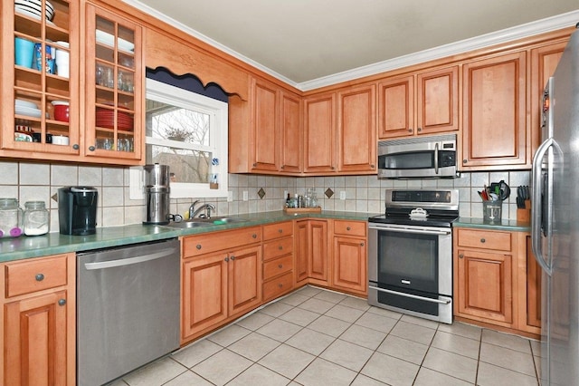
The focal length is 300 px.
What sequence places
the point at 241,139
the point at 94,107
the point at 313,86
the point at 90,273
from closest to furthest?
the point at 90,273
the point at 94,107
the point at 241,139
the point at 313,86

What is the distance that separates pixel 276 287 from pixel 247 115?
5.81 feet

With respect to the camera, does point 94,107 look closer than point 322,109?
Yes

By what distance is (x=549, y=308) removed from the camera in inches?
58.0

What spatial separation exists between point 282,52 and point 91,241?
228cm

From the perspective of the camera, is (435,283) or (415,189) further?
(415,189)

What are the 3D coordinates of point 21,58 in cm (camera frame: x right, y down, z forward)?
(-146, -73, 161)

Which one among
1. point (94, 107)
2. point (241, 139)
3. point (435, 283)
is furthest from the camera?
point (241, 139)

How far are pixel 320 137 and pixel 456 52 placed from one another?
5.18 ft

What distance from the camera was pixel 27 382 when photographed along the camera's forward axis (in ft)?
4.62

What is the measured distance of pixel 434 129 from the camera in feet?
9.41

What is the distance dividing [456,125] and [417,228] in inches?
40.5

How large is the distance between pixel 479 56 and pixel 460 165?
97 centimetres

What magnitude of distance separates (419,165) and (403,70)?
98cm

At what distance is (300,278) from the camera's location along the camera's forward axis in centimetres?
336

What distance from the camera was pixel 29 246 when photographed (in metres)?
1.47

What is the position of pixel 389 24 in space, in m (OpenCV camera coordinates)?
(0.80, -1.34, 2.36)

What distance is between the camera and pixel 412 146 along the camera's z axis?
2.93 metres

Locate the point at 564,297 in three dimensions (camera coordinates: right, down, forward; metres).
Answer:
(1.10, 0.42, 1.18)

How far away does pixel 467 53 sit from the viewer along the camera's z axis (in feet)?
8.79

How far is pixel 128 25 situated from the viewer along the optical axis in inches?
80.1

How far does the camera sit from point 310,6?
2.15m

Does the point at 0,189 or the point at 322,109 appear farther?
the point at 322,109
